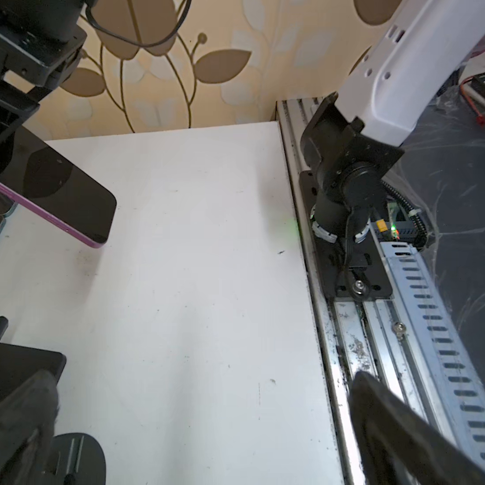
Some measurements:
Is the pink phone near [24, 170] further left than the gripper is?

yes

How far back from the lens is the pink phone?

It's roughly 0.234 meters from the lens.

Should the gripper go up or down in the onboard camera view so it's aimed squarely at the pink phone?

Direction: up.

